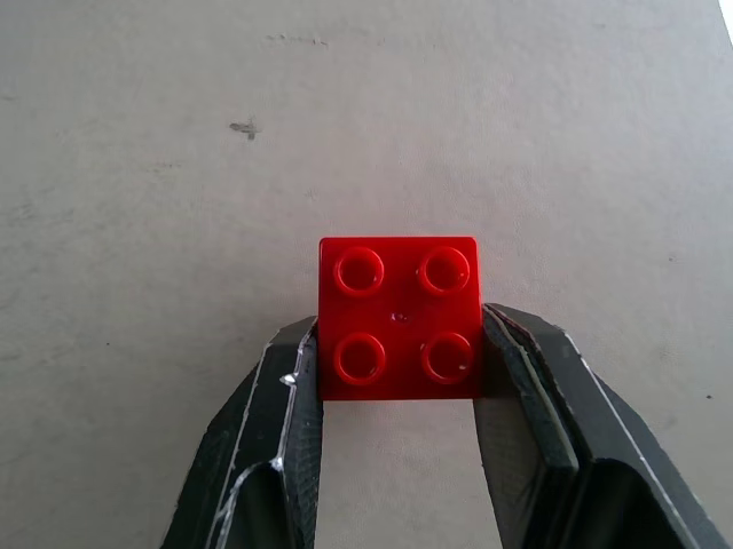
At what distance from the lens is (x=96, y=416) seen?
12.1cm

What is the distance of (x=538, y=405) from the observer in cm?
6.3

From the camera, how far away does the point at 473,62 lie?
157 millimetres

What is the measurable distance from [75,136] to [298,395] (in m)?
0.126

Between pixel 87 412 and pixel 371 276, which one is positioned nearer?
pixel 371 276

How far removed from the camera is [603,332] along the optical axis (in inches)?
5.38

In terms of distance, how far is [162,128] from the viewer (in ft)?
0.474

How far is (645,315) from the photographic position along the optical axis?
13.9cm

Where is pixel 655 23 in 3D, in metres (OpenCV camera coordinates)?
(0.113, -0.096, 0.168)

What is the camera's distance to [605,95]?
0.159m

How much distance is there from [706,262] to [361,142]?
12.0cm

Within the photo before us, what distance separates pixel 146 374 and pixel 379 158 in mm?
96

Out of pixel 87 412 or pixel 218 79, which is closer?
pixel 87 412

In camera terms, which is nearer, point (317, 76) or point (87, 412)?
point (87, 412)

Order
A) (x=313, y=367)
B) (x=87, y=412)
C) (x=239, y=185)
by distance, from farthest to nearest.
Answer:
(x=239, y=185), (x=87, y=412), (x=313, y=367)

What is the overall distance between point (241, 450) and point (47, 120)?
13.8cm

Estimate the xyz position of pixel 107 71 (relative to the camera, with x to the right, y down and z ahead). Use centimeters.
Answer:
(-8.3, -6.8, 14.7)

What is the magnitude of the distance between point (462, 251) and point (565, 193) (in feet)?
0.265

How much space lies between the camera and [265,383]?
70 millimetres

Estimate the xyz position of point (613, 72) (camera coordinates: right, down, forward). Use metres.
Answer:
(0.093, -0.074, 0.162)

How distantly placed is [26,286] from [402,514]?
12.3 centimetres

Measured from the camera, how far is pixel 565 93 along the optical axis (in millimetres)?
158

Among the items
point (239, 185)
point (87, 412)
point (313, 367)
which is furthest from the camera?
point (239, 185)
